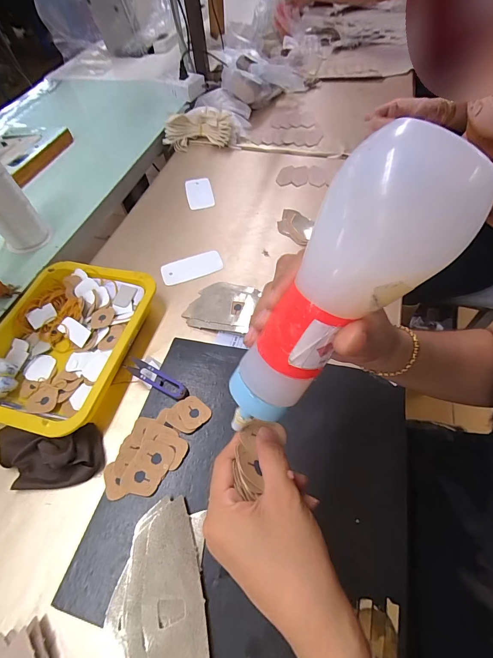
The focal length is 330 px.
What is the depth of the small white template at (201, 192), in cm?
68.1
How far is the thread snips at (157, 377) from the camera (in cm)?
41.8
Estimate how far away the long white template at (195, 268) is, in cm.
56.3
